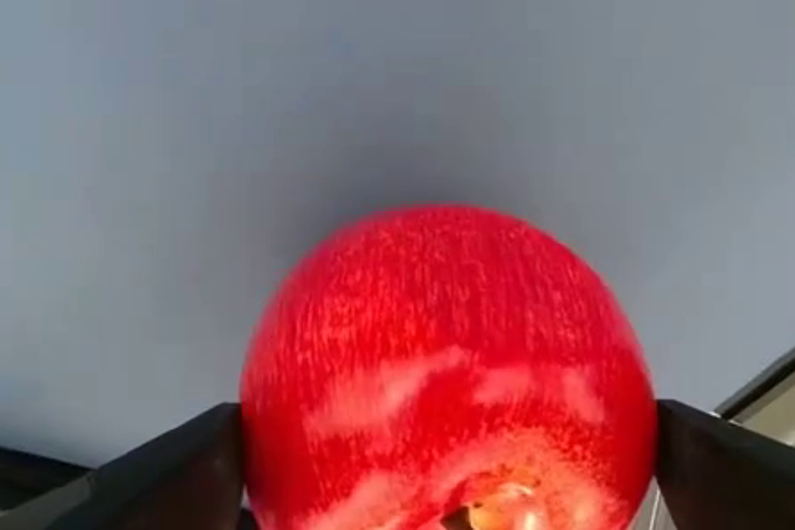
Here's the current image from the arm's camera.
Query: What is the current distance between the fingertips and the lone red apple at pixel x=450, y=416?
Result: approx 0.031m
